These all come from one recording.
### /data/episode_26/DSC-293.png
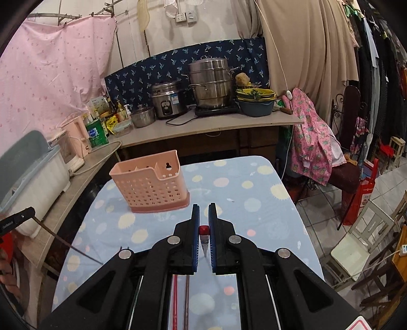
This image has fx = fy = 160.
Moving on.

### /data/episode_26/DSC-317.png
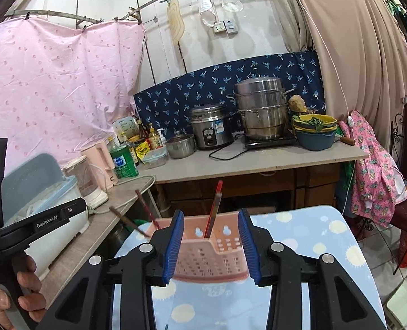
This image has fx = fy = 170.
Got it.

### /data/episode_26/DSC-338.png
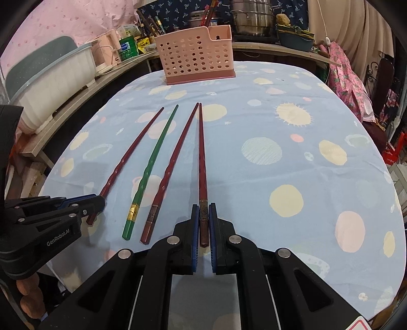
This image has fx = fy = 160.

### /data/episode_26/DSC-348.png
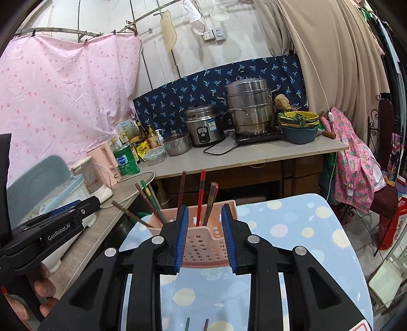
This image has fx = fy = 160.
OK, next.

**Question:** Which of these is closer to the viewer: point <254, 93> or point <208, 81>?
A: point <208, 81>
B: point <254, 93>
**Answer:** B

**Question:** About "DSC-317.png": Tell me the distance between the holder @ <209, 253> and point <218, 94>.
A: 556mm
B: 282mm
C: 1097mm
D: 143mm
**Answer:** C

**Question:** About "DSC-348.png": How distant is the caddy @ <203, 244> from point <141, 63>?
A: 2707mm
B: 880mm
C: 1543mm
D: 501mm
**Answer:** C

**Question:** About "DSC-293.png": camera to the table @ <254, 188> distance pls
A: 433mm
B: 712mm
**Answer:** A

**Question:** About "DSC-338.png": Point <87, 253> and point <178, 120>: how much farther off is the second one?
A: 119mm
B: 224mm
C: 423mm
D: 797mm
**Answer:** A

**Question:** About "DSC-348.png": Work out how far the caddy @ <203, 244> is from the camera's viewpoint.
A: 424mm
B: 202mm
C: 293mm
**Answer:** C

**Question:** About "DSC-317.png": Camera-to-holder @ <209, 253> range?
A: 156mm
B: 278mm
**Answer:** B

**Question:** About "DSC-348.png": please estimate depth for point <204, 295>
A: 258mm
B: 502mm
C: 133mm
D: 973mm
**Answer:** A

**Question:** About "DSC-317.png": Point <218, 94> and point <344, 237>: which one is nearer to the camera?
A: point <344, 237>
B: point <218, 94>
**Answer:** A

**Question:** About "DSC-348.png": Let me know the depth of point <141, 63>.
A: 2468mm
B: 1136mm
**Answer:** B

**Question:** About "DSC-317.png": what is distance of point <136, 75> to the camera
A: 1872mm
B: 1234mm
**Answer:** B

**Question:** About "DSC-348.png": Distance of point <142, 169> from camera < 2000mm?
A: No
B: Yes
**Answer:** B

